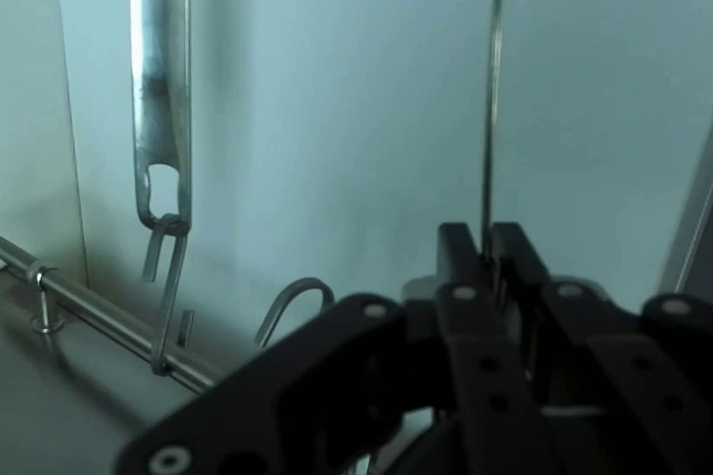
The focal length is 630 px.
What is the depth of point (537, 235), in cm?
22.7
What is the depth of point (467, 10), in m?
0.22
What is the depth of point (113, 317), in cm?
29.8
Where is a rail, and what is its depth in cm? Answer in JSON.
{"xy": [102, 313], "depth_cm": 30.0}
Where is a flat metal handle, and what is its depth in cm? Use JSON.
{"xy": [158, 42], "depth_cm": 21.3}
